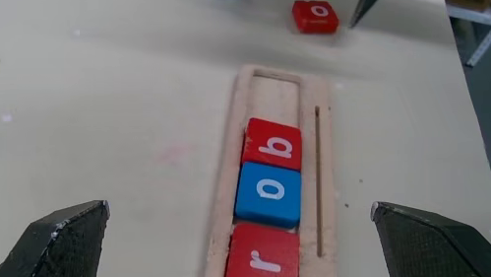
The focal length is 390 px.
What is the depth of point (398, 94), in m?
0.25
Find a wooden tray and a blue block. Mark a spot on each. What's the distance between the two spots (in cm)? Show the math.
Wooden tray: at (270, 95), depth ≈ 23.1 cm
Blue block: at (270, 189), depth ≈ 18.1 cm
Difference in the image plane ≈ 5.7 cm
Depth difference = 23.1 - 18.1 = 5.0 cm
Total distance = √(difference in the image plane² + depth difference²) = √(5.7² + 5.0²) = 7.6 cm
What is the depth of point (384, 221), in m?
0.09
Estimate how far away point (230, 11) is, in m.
0.28
